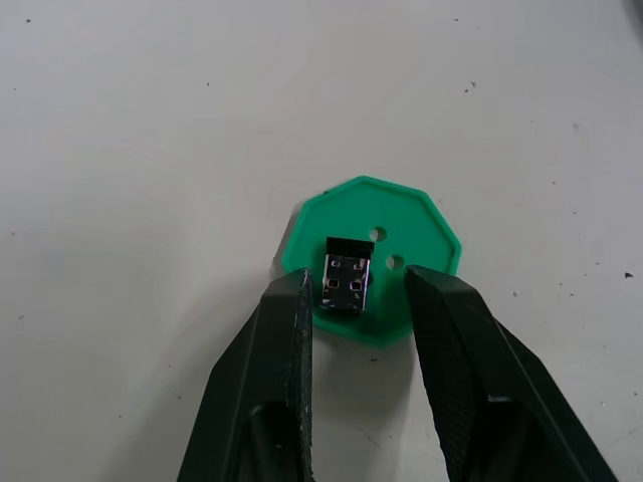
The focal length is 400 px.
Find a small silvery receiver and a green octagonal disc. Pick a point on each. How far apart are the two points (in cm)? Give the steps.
Small silvery receiver: pixel (349, 278), depth ~ 10.1 cm
Green octagonal disc: pixel (371, 259), depth ~ 10.6 cm
Gap across the image ~ 0.8 cm
Depth gap = 10.6 - 10.1 = 0.5 cm
Total distance = sqrt(gap across the image**2 + depth gap**2) = sqrt(0.8**2 + 0.5**2) = 0.9 cm
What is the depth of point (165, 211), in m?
0.12
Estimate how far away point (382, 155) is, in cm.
12.0
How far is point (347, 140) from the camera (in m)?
0.12
